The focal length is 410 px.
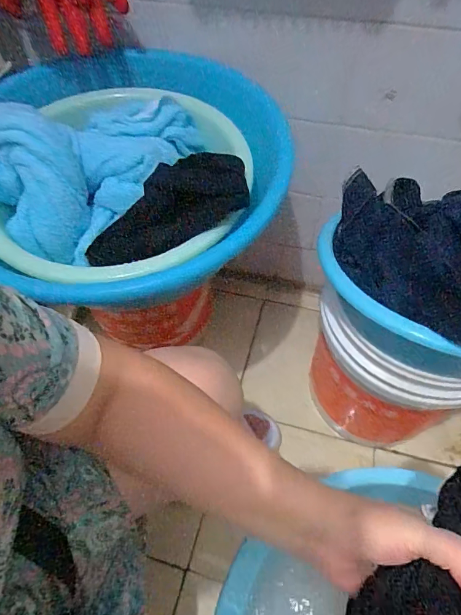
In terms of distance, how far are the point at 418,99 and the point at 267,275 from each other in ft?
1.614

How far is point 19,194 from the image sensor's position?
513 millimetres

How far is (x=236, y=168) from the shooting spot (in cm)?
49.3

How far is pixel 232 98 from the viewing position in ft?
2.152

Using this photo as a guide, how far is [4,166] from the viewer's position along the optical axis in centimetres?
49.8

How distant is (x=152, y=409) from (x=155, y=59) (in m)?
0.548

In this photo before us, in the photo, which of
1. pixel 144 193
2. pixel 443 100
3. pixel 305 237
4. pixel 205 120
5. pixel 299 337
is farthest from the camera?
pixel 299 337

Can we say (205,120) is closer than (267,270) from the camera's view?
Yes

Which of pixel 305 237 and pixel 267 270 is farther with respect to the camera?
pixel 267 270

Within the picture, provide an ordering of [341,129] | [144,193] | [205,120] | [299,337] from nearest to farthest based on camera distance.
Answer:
[144,193] → [205,120] → [341,129] → [299,337]

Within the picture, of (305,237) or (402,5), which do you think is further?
(305,237)

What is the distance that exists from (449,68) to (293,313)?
60.1cm

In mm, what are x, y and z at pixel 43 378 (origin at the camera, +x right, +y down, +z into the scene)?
(-129, 49, 280)

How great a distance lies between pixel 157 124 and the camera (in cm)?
56.9

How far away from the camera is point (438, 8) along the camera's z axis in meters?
0.551

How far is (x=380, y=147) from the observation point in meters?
0.705

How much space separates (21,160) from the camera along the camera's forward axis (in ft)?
1.615

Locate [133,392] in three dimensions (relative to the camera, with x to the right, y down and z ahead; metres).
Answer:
(-0.077, 0.067, 0.320)

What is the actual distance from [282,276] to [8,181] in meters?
0.653

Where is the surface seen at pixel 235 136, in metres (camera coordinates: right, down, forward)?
(0.007, -0.242, 0.575)

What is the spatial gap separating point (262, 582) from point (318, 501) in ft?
0.781

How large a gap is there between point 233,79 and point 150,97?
12.8 cm

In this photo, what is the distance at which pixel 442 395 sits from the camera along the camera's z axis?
0.545 m
